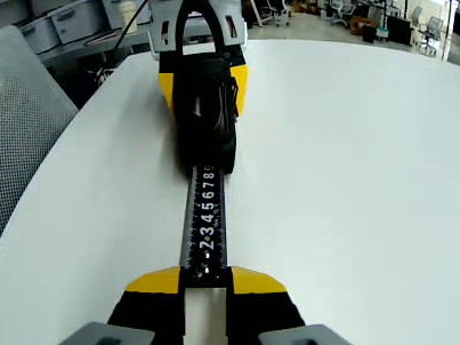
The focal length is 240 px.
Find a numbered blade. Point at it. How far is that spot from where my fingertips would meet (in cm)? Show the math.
Where the fingertips would meet: pixel (216, 264), depth ≈ 12.5 cm
Numbered blade: pixel (206, 243), depth ≈ 13.0 cm
Forward = object depth − fingertip depth = 13.0 − 12.5 = 0.5 cm
Right of the fingertips ≈ -0.6 cm
Down from the fingertips ≈ -1.1 cm
Straight-line distance = √(forward² + right² + down²) = √(0.5² + (-0.6)² + (-1.1)²) = 1.3 cm
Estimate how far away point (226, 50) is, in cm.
22.1
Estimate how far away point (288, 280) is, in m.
0.126
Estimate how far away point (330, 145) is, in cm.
21.4
